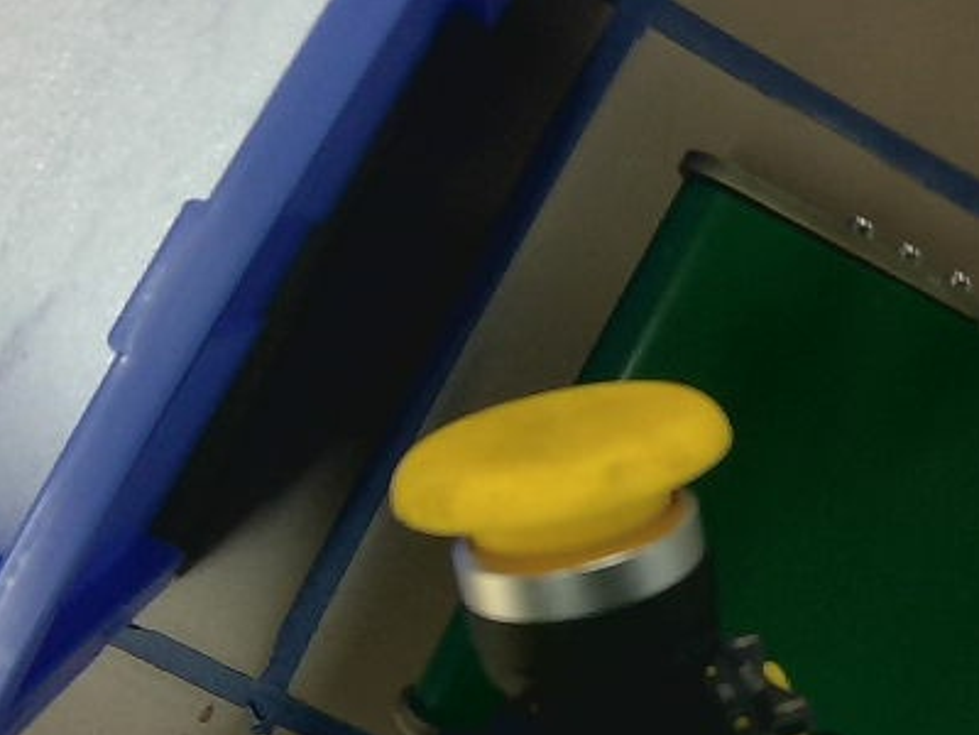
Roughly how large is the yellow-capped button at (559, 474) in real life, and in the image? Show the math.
Actual span ≈ 4.4 cm
Endpoints: (392, 508), (731, 440)
Span in pixels = √((731 − 392)² + (508 − 440)²) = 346 px
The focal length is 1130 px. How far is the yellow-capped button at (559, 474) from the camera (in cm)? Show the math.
Distance from the camera = focal length × actual span ÷ span in pixels = 1130 × 4.4 ÷ 346 = 14.4 cm
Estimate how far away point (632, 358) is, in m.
0.244
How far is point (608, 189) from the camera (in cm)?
31.2
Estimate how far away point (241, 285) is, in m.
0.209
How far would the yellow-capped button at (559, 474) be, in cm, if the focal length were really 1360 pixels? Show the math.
Distance from the camera = focal length × actual span ÷ span in pixels = 1360 × 4.4 ÷ 346 = 17.3 cm
